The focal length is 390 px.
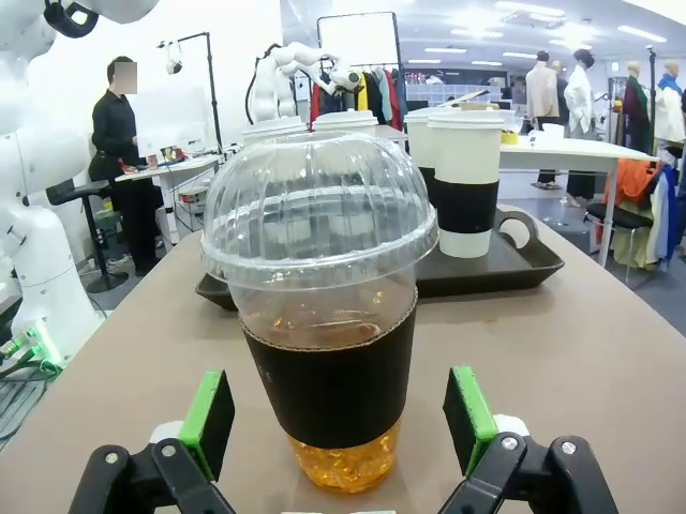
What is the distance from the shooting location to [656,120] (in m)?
2.70

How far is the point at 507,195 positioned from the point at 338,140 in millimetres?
4415

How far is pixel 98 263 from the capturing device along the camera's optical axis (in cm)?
289.5

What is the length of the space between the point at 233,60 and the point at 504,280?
2.58m

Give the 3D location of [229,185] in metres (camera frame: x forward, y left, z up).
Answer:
(0.125, 0.038, 0.027)

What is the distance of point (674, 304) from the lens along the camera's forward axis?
1761 millimetres

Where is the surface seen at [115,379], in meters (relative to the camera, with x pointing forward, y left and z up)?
(0.288, 0.199, -0.098)

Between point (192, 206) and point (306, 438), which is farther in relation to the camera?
point (192, 206)

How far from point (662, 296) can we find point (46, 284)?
9.401 ft

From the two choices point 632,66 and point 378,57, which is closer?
point 632,66

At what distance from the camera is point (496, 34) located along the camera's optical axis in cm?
423.6

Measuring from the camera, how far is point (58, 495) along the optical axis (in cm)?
17.1

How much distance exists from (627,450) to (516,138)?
167.2 centimetres

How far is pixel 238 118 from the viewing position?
94.05 inches

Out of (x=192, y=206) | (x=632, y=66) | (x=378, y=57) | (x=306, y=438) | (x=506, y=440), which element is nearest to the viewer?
(x=506, y=440)

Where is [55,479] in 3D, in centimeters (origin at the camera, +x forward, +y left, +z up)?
(18.2, 19.7, -14.5)

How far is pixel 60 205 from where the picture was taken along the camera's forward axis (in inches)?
93.25

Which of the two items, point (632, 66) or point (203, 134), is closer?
point (203, 134)

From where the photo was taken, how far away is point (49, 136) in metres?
0.45

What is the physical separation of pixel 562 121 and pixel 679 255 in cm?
238.1

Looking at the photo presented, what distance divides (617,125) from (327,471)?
208.99 inches

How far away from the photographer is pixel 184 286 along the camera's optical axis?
45.4 cm

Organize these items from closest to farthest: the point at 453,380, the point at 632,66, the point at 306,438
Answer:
the point at 453,380, the point at 306,438, the point at 632,66
